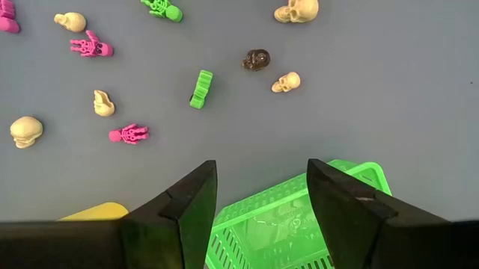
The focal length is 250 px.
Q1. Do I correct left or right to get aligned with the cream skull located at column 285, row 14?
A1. Right

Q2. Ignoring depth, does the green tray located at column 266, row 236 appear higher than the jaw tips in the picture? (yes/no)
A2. No

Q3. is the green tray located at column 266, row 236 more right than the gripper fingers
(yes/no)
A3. Yes

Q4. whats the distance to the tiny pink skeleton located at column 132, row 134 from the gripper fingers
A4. 16.2 cm

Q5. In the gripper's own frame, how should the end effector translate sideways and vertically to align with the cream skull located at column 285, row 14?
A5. 2.8 cm right and 7.7 cm up

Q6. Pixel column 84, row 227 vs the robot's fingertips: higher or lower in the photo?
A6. Lower

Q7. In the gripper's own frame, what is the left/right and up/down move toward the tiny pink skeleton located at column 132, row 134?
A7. 10.9 cm left and 2.5 cm down

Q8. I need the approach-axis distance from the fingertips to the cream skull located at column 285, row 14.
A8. 12.6 cm

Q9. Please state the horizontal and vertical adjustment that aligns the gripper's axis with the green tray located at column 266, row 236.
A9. 1.9 cm right and 13.0 cm down

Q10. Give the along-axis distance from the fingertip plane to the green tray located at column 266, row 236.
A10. 10.0 cm

